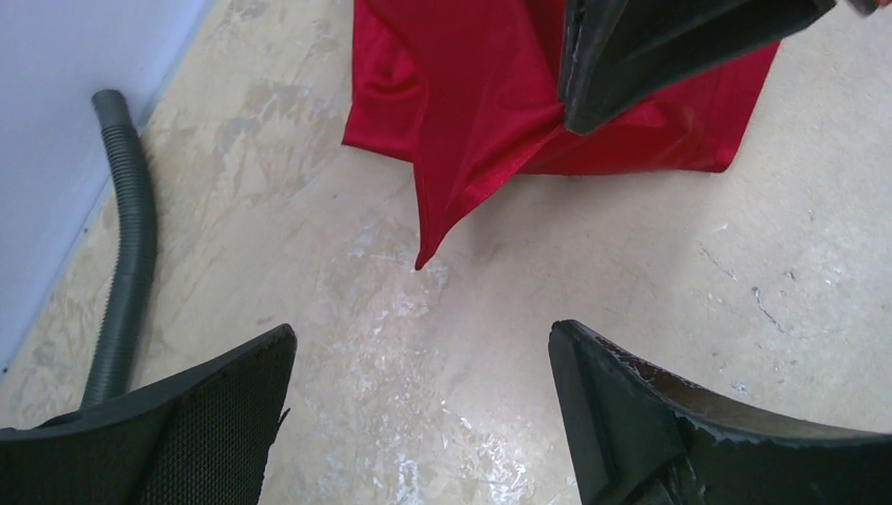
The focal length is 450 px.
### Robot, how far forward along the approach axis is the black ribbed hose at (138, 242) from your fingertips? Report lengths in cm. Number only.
15.7

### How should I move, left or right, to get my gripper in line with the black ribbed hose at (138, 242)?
left

